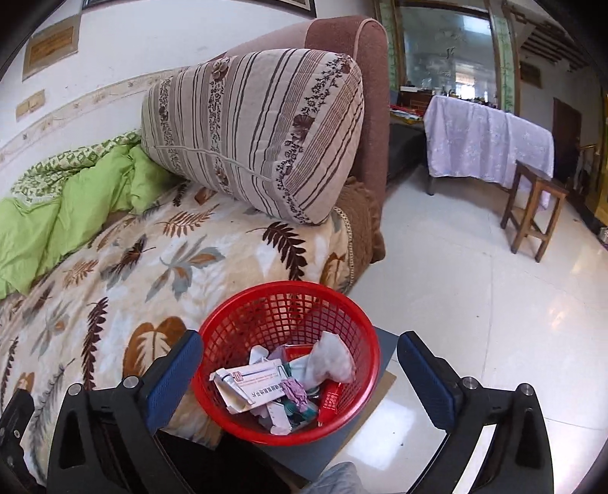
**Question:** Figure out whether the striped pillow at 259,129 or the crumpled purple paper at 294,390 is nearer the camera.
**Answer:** the crumpled purple paper

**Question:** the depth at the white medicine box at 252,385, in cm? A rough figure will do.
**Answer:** 23cm

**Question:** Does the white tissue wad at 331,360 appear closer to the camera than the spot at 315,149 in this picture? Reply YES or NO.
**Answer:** YES

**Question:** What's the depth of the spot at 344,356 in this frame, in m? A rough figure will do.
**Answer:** 0.25m

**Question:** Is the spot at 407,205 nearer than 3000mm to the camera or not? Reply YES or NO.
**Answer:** YES

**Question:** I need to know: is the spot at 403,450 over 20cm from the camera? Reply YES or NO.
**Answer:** YES

